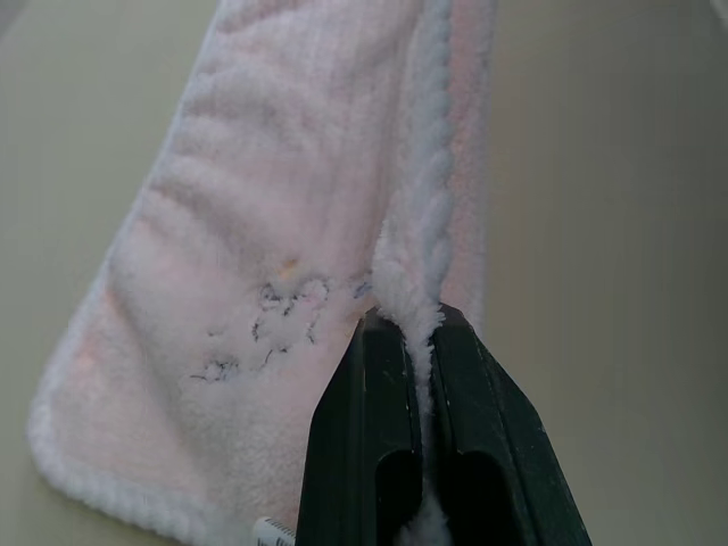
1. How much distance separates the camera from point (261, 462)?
The depth is 10.1 cm.
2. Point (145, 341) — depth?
It's about 14.5 cm away.
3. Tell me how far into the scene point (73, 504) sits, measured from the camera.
The depth is 14.8 cm.
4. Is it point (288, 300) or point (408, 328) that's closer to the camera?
That would be point (408, 328).
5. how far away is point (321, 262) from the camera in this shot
About 12.3 cm from the camera.
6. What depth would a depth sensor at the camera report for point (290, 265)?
It's about 12.7 cm away.
